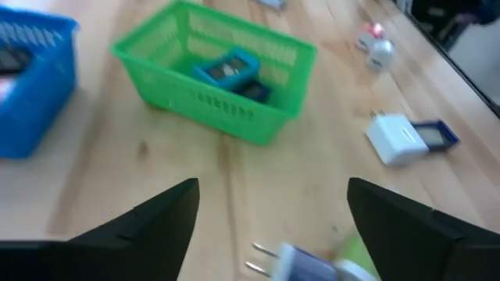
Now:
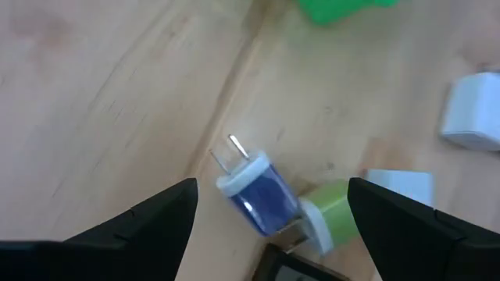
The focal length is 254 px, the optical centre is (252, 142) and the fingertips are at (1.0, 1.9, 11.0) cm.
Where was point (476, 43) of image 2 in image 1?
[358, 106]
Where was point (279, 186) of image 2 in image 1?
[313, 261]
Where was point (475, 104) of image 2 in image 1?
[385, 136]
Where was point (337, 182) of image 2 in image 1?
[347, 238]
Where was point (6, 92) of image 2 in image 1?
out of view
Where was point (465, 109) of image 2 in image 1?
[383, 142]
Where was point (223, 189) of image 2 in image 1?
out of view
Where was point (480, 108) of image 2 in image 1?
[390, 136]
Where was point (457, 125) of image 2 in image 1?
[388, 153]
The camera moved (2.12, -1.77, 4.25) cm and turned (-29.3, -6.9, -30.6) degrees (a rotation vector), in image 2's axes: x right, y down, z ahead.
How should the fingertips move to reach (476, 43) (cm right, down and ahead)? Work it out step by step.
In image 1: (358, 106)
Lens distortion: small, but the parallax is too slight for a reliable depth
Depth by eye ≈ 20.0 cm
Right of the camera ≈ 17.9 cm
Down from the camera ≈ -7.9 cm
From the fingertips = (right, down, depth) − fingertips = (17.9, -7.9, 20.0) − (1.0, 1.9, 11.0) = (16.9, -9.8, 9.0) cm
Would the fingertips close on that exact spot? no
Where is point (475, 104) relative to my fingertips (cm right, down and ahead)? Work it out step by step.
In image 1: (385, 136)
Lens distortion: small, but the parallax is too slight for a reliable depth
Depth by eye ≈ 16.7 cm
Right of the camera ≈ 14.9 cm
Down from the camera ≈ -2.6 cm
From the fingertips = (right, down, depth) − fingertips = (14.9, -2.6, 16.7) − (1.0, 1.9, 11.0) = (13.9, -4.5, 5.7) cm
Would the fingertips close on that exact spot? no
